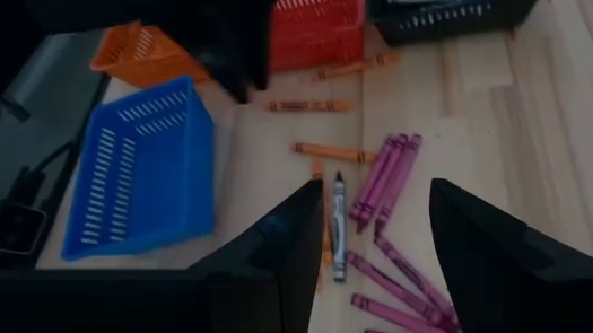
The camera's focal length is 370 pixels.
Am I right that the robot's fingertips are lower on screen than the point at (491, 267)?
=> No
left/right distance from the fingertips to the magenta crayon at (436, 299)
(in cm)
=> Right 5.3 cm
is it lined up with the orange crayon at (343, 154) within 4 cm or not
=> No
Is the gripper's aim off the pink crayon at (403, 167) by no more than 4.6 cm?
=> No
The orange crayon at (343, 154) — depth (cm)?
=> About 32.4 cm
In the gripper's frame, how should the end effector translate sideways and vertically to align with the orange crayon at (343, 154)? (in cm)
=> Left 1.1 cm, then down 7.8 cm
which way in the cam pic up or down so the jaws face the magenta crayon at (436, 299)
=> Down
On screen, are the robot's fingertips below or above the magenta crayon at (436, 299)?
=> Above
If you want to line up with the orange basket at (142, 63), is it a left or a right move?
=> Left
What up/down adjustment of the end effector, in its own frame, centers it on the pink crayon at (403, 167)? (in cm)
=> Down 7.9 cm
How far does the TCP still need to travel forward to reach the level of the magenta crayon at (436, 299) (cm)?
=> About 9.9 cm
